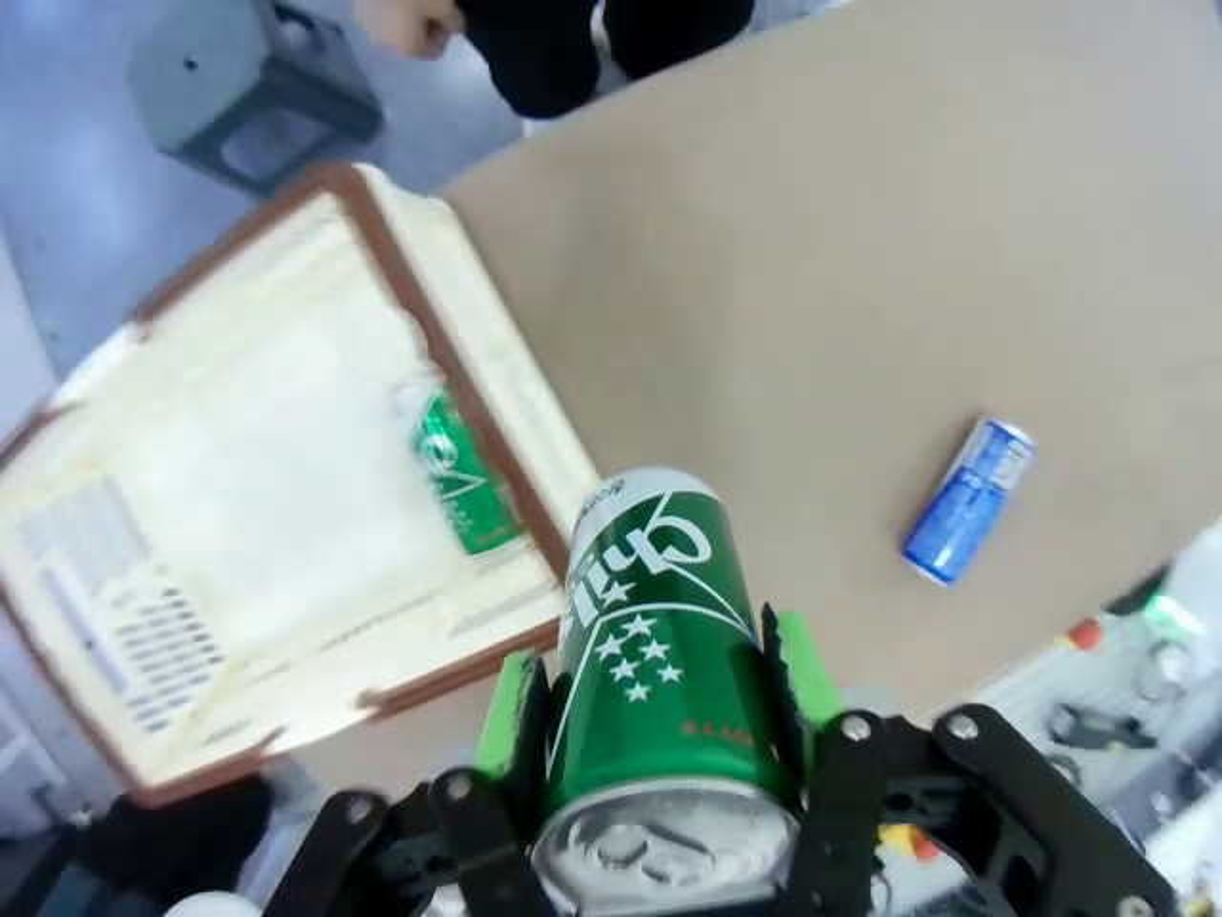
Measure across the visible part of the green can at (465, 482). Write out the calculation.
Physical size: about 13.0 cm
Opposite edges: (415, 381), (497, 545)
Size in the image = sqrt((497 - 415)^2 + (545 - 381)^2) = 183 px
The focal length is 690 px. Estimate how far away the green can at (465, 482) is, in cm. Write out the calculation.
Distance from the camera = focal length * physical size / size in the image = 690 * 13.0 / 183 = 49.0 cm
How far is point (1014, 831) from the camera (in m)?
0.078
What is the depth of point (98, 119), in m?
1.134
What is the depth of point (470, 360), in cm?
29.9
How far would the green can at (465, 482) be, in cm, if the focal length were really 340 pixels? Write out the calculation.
Distance from the camera = focal length * physical size / size in the image = 340 * 13.0 / 183 = 24.2 cm
